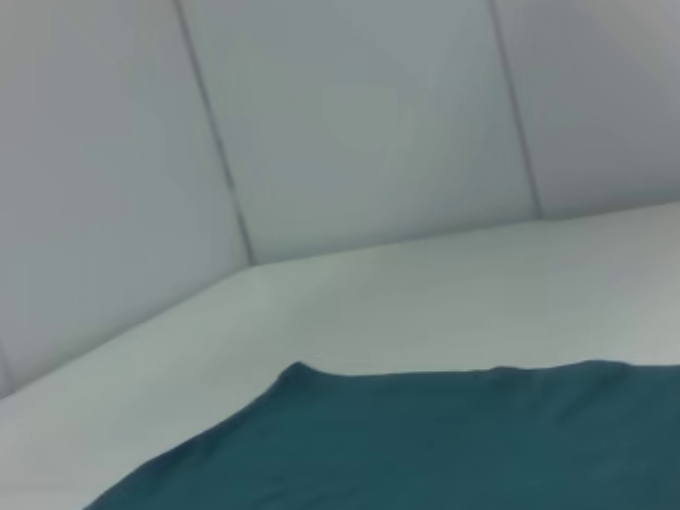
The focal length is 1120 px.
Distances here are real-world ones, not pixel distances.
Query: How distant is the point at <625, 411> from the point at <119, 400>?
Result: about 0.477 metres
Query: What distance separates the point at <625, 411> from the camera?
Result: about 0.618 metres
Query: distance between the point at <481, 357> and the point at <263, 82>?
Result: about 0.572 metres
